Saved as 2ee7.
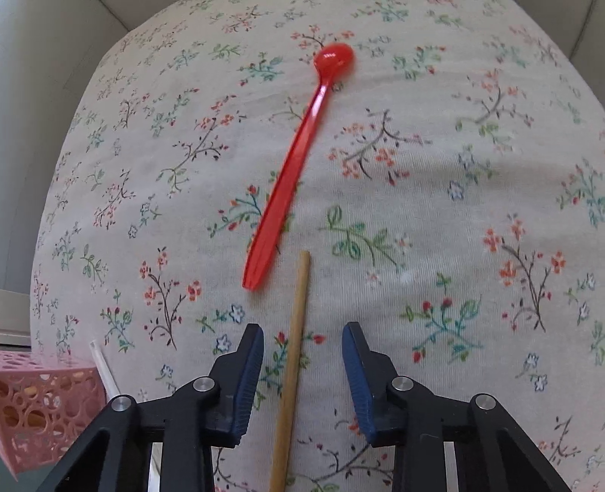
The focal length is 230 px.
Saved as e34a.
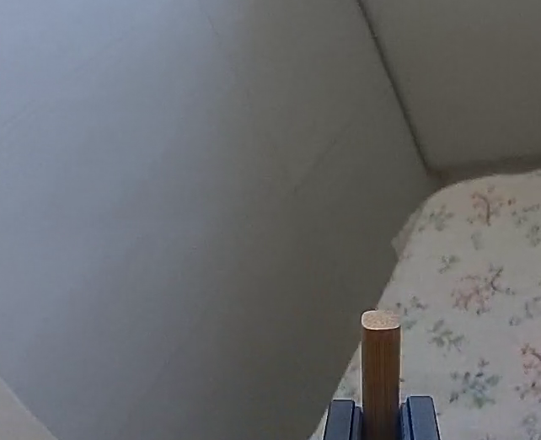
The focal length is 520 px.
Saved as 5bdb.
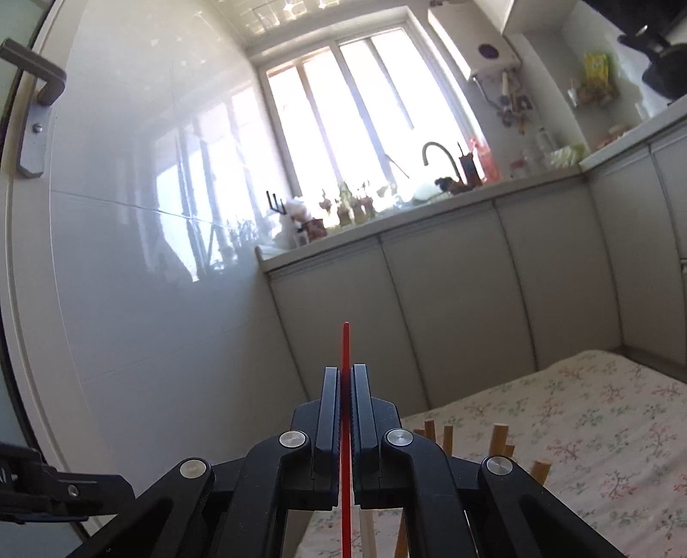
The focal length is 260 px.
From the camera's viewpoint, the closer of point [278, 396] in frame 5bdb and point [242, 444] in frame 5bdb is point [242, 444] in frame 5bdb.
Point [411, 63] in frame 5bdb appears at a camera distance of 56.8 in.
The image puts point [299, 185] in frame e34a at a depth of 30.7 in.
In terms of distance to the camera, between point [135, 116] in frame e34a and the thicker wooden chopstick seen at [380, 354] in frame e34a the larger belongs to point [135, 116] in frame e34a.
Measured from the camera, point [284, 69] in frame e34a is 30.4 in away.
